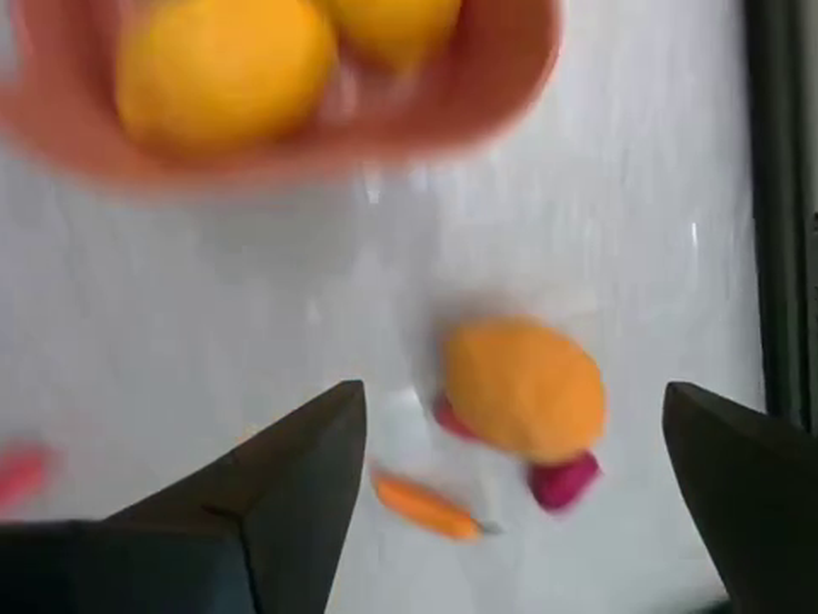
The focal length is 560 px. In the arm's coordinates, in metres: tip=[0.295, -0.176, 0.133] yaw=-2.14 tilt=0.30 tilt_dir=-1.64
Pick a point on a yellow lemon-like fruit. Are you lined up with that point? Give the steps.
Yellow lemon-like fruit: pixel (522, 374)
Where the gripper would land: (407, 288)
Error right in the picture: about 0.037 m
Error up in the picture: about -0.028 m
Picture right, in the arm's axes = (cos(yaw), sin(yaw)) = (cos(-2.14), sin(-2.14)) = (-0.539, -0.842)
Picture up, in the arm's axes = (-sin(yaw), cos(yaw)) = (0.842, -0.539)
Move = error right * picture right + error up * picture up = 0.037 * (-0.539, -0.842) + (-0.028) * (0.842, -0.539) = (-0.044, -0.016) m
New position = tip + move = (0.295, -0.176) + (-0.044, -0.016) = (0.251, -0.192) m
Distance to move = sqrt((-0.044)^2 + (-0.016)^2) = 0.047 m
Lined up (within 0.02 m)? 0.047 >= 0.02, so no
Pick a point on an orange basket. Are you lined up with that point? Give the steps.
Orange basket: pixel (45, 104)
Where the gripper would land: (407, 288)
Error right in the picture: about -0.102 m
Error up in the picture: about 0.063 m
Picture right, in the arm's axes = (cos(yaw), sin(yaw)) = (cos(-2.14), sin(-2.14)) = (-0.539, -0.842)
Picture up, in the arm's axes = (-sin(yaw), cos(yaw)) = (0.842, -0.539)
Move = error right * picture right + error up * picture up = -0.102 * (-0.539, -0.842) + 0.063 * (0.842, -0.539) = (0.108, 0.052) m
New position = tip + move = (0.295, -0.176) + (0.108, 0.052) = (0.403, -0.124) m
Distance to move = sqrt(0.108^2 + 0.052^2) = 0.120 m
Lined up (within 0.02 m)? 0.120 >= 0.02, so no
